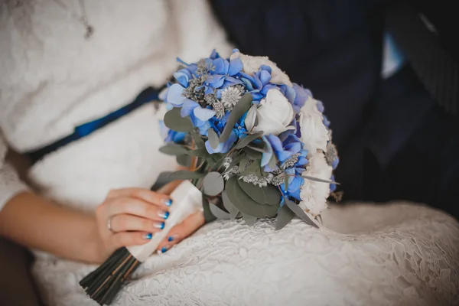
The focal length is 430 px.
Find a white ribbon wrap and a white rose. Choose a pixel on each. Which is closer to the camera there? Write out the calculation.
White ribbon wrap: pixel (177, 216), depth ≈ 48.6 cm
White rose: pixel (314, 187), depth ≈ 42.5 cm
Comparison: 42.5 < 48.6
Closer to the camera: white rose
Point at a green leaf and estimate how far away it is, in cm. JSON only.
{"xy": [247, 201], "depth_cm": 42.2}
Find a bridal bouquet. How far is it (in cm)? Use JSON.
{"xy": [236, 153], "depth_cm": 42.3}
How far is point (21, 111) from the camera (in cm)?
54.9
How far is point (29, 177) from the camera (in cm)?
59.9
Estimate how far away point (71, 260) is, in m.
0.555
